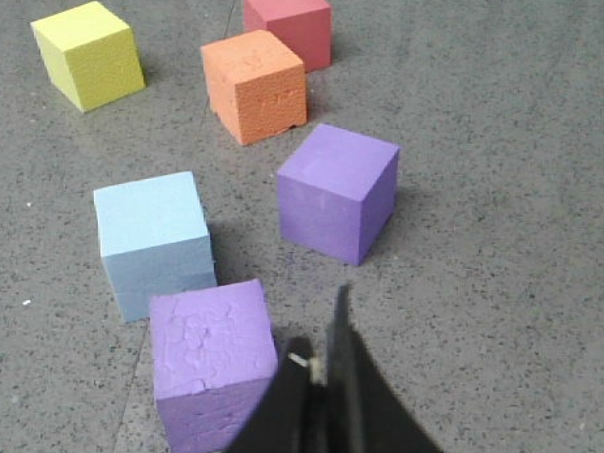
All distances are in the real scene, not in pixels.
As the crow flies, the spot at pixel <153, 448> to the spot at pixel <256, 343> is 8.5 centimetres.
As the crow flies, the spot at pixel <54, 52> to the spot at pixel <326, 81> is 23.1 centimetres.
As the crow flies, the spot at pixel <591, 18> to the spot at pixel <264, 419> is 67.9 centimetres.
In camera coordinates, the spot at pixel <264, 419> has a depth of 8.6 centimetres.
